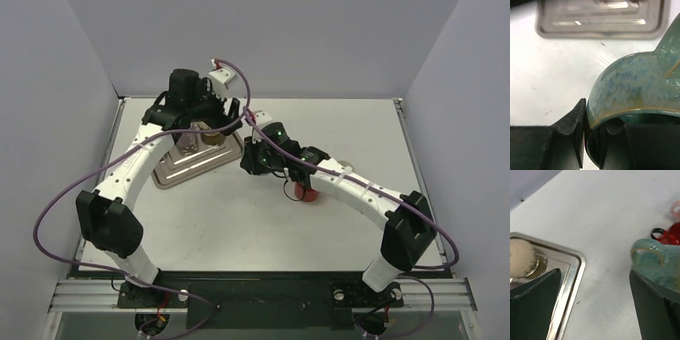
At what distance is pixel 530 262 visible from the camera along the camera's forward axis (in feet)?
1.135

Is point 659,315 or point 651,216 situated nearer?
point 659,315

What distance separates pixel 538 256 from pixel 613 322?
0.944 feet

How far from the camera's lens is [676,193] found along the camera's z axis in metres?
0.475

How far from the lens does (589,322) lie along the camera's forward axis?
386mm

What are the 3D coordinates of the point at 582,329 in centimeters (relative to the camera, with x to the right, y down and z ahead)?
(-3.4, 20.6, 38.2)

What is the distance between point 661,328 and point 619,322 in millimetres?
352

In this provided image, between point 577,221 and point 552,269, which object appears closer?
point 552,269

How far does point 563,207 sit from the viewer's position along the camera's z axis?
1.491 feet

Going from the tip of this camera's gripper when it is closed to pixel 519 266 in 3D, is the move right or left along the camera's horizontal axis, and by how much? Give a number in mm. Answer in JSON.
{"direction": "left", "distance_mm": 178}

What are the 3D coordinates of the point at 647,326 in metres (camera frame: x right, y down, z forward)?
(0.036, 0.048, 0.092)

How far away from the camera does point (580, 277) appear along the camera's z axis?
1.337 feet

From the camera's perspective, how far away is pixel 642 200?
46.6 cm

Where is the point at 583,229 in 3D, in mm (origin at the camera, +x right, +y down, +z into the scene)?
(-35, -79, 440)

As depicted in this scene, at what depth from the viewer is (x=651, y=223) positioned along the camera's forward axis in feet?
1.477

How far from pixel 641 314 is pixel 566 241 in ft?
1.176

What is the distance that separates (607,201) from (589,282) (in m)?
0.272

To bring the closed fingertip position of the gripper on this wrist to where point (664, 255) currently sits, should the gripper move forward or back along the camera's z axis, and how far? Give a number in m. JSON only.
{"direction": "forward", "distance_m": 0.026}

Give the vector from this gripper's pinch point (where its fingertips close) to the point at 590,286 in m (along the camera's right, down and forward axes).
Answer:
(-0.011, 0.073, 0.256)

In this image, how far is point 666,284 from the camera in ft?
0.554

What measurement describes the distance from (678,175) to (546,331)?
0.613 metres

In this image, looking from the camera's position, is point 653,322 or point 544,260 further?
point 544,260

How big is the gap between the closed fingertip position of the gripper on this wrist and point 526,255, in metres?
0.252

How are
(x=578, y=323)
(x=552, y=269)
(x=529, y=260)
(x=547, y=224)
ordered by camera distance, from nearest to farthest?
(x=529, y=260)
(x=578, y=323)
(x=552, y=269)
(x=547, y=224)

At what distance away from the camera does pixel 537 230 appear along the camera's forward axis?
0.436 metres

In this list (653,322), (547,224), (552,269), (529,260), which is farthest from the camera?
(547,224)

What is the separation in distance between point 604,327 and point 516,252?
301 mm
